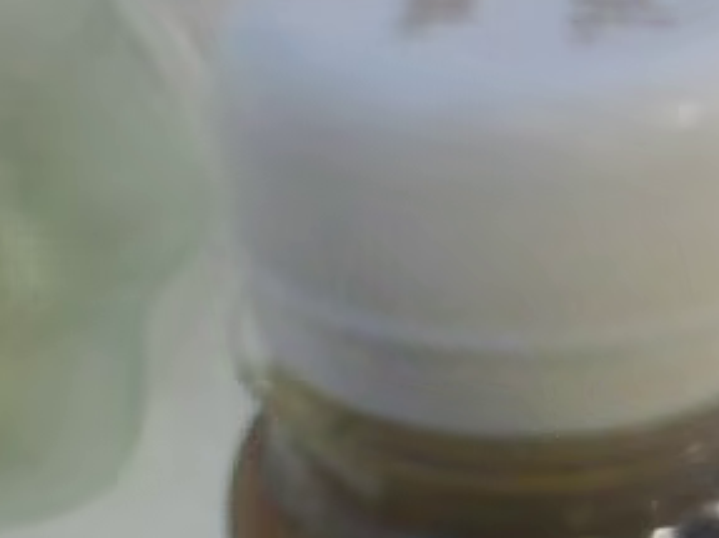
Q1. What's the 3D distance the surface at (715,531) to the surface at (38,379)?
A1. 29.1 cm

Q2. From the viewpoint of this shot, is the surface at (715,531) under 20 cm away? True or false?
A2. True

Q3. I'd like the distance from the camera to the surface at (93,206).
A3. 34.8 cm

